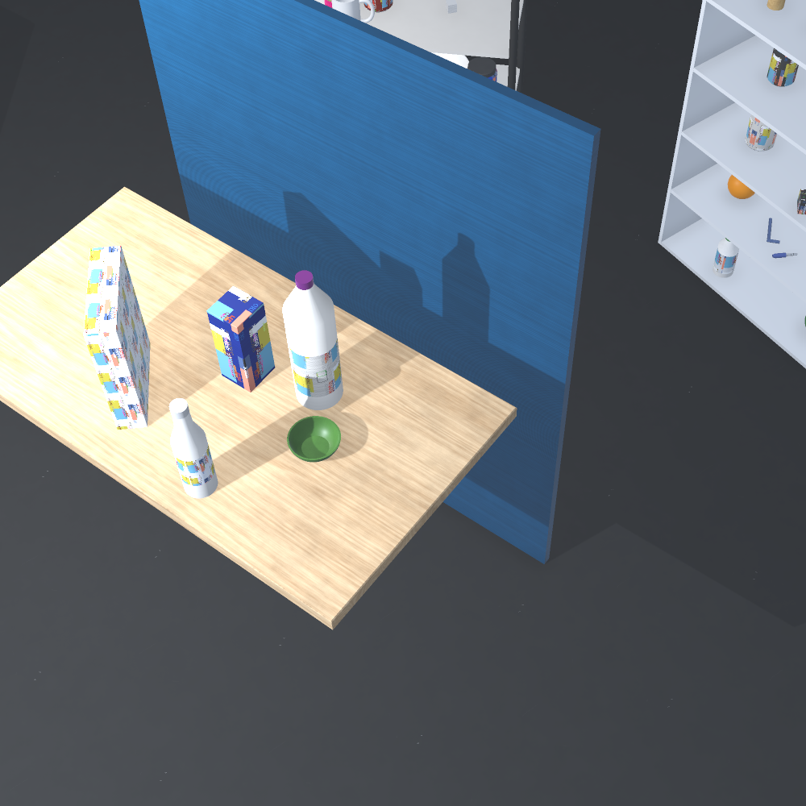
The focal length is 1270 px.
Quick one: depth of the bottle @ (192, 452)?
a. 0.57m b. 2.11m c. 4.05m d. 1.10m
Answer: b. 2.11m
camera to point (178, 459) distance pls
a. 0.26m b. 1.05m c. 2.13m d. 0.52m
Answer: c. 2.13m
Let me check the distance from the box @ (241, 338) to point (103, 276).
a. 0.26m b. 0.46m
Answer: a. 0.26m
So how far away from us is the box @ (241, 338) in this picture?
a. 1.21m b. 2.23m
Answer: b. 2.23m
